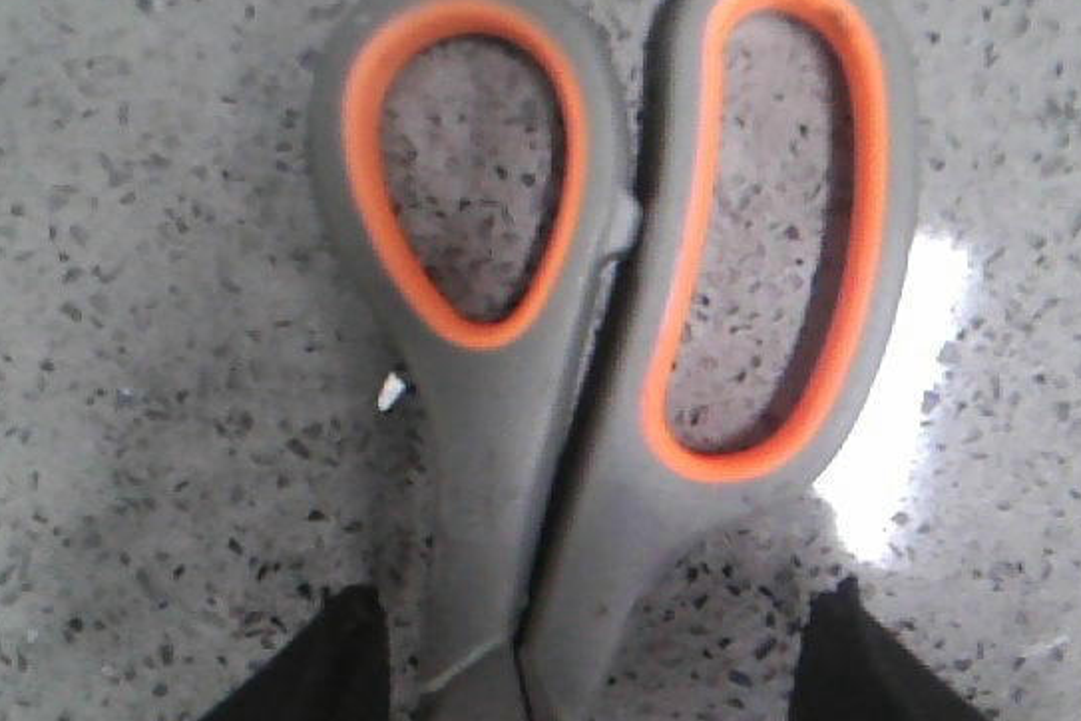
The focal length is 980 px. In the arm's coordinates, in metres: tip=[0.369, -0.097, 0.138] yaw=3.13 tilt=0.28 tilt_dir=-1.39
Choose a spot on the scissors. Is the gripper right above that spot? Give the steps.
Scissors: pixel (570, 494)
Spot straight below the gripper: (596, 625)
Error right in the picture ≈ -0.003 m
Error up in the picture ≈ 0.017 m
Picture right, in the arm's axes = (cos(yaw), sin(yaw)) = (cos(3.13), sin(3.13)) = (-1.000, 0.012)
Picture up, in the arm's axes = (-sin(yaw), cos(yaw)) = (-0.012, -1.000)
Move = error right * picture right + error up * picture up = -0.003 * (-1.000, 0.012) + 0.017 * (-0.012, -1.000) = (0.003, -0.017) m
Target = tip + move = (0.369, -0.097) + (0.003, -0.017) = (0.372, -0.114) m
Distance to move = sqrt(0.003^2 + (-0.017)^2) = 0.017 m
Lined up (within 0.02 m)? 0.017 < 0.02, so yes
